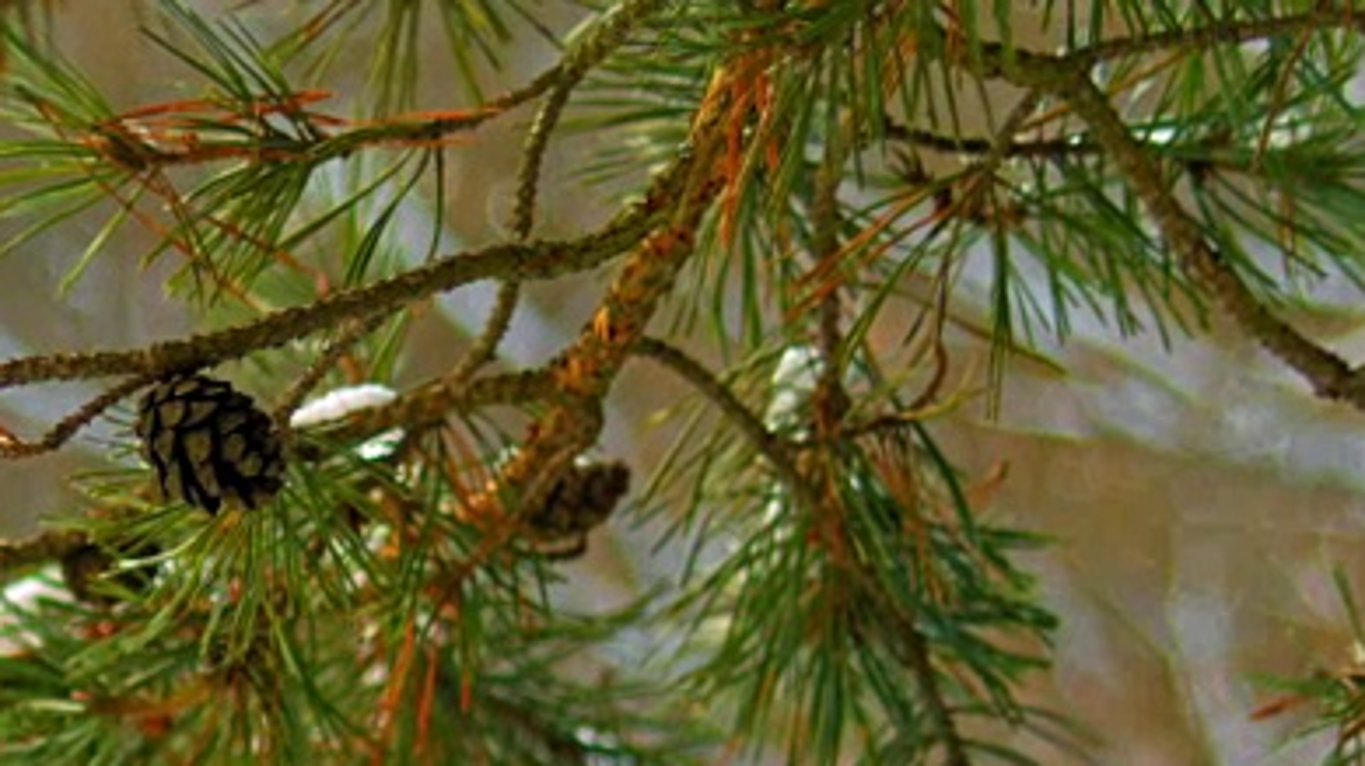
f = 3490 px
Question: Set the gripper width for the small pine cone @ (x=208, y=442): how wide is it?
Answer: 3.3 cm

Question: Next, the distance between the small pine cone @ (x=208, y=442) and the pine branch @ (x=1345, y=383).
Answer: 32.6 cm

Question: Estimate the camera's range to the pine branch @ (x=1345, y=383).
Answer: 98.3 cm

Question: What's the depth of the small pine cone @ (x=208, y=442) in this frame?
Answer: 87.2 cm

